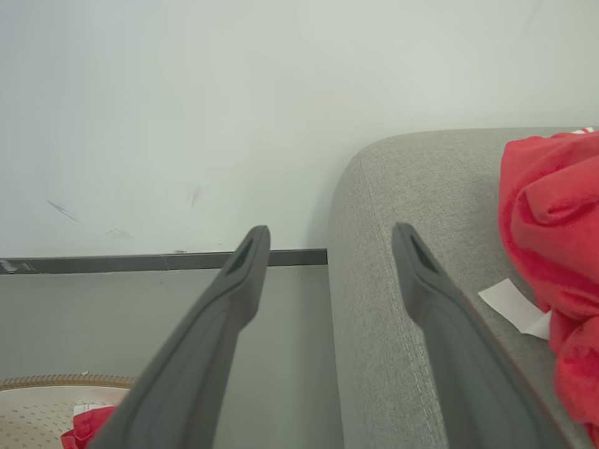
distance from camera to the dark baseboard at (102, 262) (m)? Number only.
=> 0.662
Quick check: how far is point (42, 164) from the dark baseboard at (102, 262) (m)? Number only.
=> 0.233
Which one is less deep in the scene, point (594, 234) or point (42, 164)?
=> point (594, 234)
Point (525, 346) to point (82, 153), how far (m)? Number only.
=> 0.609
